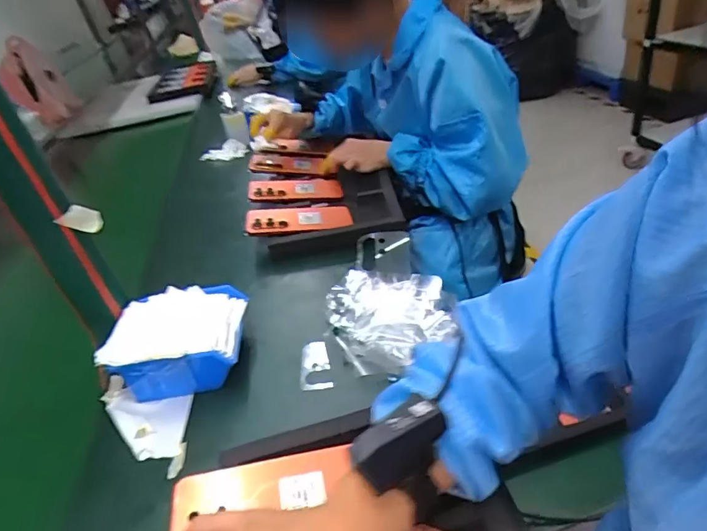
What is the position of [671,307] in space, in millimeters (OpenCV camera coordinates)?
(168, 22, 242)

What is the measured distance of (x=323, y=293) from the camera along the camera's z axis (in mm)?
669

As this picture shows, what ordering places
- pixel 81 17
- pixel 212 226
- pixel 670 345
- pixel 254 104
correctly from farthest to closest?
pixel 81 17, pixel 254 104, pixel 212 226, pixel 670 345

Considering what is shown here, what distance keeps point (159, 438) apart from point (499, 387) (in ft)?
1.169

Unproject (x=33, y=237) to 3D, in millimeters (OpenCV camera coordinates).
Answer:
(-317, -27, 495)

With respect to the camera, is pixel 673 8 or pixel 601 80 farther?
pixel 601 80

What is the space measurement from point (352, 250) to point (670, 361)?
1.658 ft

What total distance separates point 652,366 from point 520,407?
94mm

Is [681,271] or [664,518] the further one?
[664,518]

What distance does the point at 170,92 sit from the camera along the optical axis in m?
1.652

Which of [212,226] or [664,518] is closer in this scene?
[664,518]

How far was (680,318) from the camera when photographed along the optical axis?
0.794 feet

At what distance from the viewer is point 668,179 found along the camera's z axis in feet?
0.781

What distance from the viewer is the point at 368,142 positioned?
0.900 metres

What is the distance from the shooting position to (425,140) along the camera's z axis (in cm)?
85.8

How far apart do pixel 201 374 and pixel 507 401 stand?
1.115ft

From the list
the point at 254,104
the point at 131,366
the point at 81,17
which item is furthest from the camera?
the point at 81,17

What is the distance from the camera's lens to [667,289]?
0.778ft

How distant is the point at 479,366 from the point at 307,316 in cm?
32.9

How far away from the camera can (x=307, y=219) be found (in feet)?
2.556

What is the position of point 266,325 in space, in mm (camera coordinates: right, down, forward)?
(-113, 79, 633)

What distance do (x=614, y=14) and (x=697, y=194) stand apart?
2.489 metres

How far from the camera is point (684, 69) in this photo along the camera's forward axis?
178.6 cm
